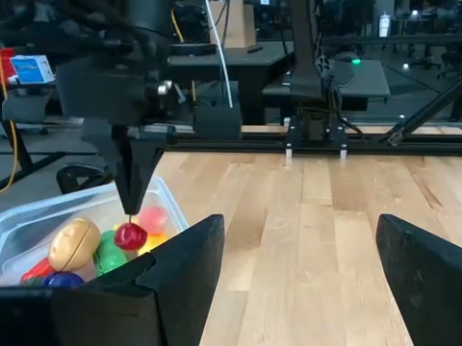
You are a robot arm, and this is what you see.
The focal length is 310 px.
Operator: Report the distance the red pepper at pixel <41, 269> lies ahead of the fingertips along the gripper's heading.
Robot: Roughly 0.147 metres.
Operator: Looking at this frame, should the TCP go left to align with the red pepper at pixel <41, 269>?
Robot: Yes.
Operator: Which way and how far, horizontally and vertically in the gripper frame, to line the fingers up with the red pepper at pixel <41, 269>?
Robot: Left: 0.231 metres, then down: 0.128 metres.
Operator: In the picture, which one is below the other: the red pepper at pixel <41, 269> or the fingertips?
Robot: The red pepper at pixel <41, 269>.
